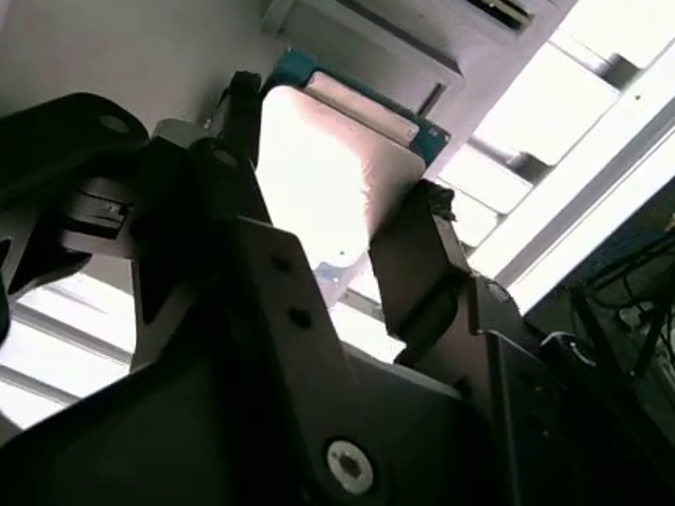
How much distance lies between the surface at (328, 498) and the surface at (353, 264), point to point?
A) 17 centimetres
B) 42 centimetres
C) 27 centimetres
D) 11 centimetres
D) 11 centimetres
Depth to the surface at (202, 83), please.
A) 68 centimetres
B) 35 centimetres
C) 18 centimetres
C) 18 centimetres
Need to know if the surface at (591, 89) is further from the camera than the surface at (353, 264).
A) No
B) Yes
B) Yes
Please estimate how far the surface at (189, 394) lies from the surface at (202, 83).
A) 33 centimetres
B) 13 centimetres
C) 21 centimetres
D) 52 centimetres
B) 13 centimetres
